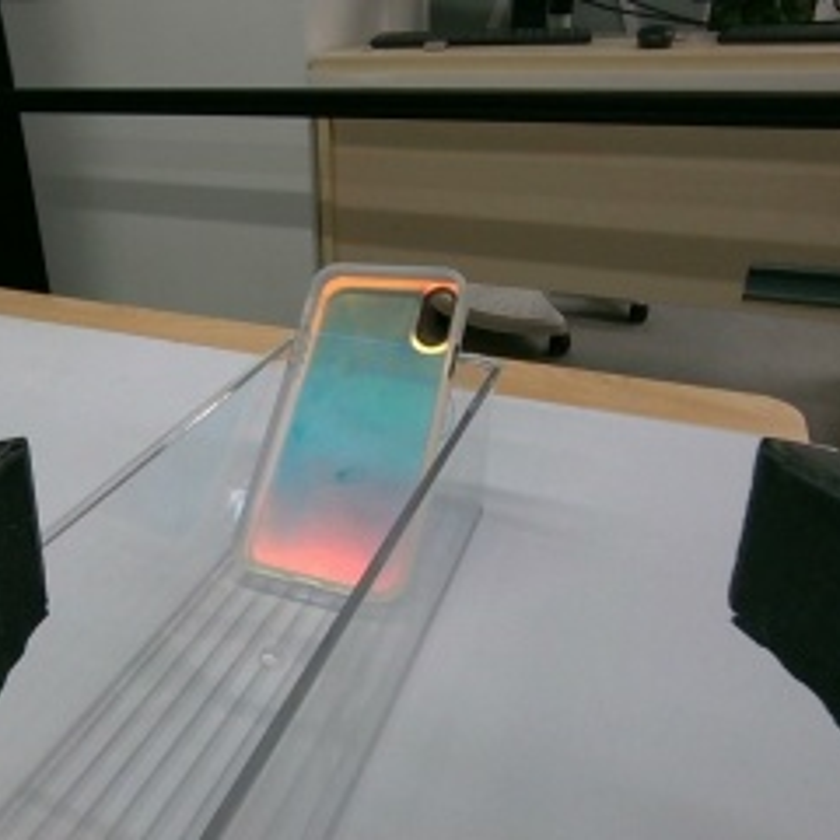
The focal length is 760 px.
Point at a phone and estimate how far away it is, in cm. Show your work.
Position in the image: (362, 404)
Edges: (314, 583), (400, 269)
Apparent size = √((400 − 314)² + (583 − 269)²) = 326 px
Actual size ≈ 14.4 cm
Depth = focal length × actual size ÷ apparent size = 760 × 14.4 ÷ 326 = 33.6 cm
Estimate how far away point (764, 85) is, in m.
1.131
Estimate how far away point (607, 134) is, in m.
1.280
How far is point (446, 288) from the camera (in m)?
0.335
